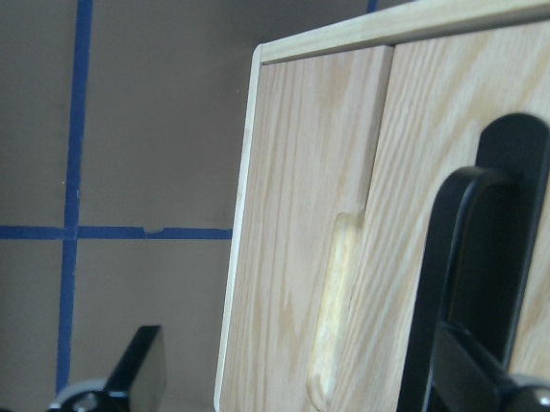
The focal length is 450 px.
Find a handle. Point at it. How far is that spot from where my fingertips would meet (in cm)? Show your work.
Where the fingertips would meet: pixel (298, 338), depth ≈ 15.9 cm
Handle: pixel (331, 328), depth ≈ 25.6 cm
Ahead = object depth - fingertip depth = 25.6 - 15.9 = 9.7 cm
Right of the fingertips ≈ 2.6 cm
Down from the fingertips ≈ 1.8 cm
Total distance = √(ahead² + right² + down²) = √(9.7² + 2.6² + 1.8²) = 10.2 cm
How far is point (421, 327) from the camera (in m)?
0.175
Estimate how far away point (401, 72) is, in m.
0.214
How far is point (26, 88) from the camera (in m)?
0.303
